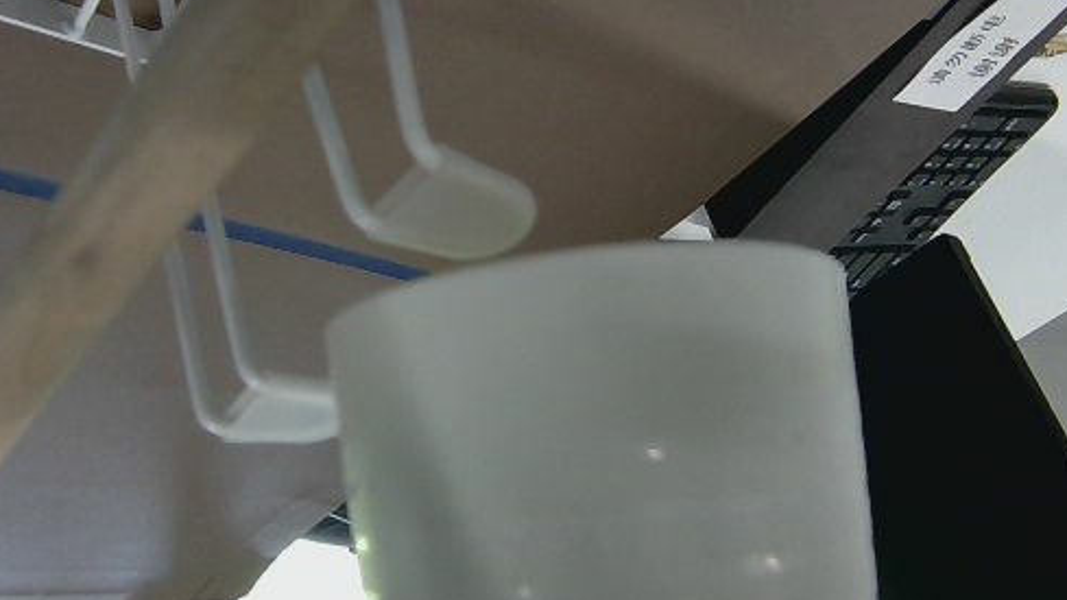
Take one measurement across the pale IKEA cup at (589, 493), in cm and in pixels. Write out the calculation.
Physical size ≈ 6.3 cm
Edges: (351, 515), (862, 470)
Size in pixels = √((862 − 351)² + (515 − 470)²) = 513 px
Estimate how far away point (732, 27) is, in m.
0.38
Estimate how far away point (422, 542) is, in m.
0.11
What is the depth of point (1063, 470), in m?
0.42
